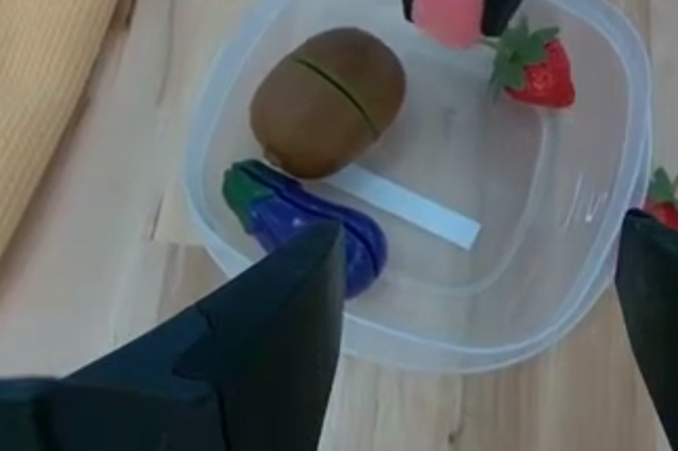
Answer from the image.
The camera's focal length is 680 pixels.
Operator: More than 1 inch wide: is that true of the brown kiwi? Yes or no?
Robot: Yes.
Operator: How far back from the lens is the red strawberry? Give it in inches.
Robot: 11.5
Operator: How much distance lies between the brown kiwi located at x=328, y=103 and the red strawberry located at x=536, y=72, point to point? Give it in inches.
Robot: 3.6
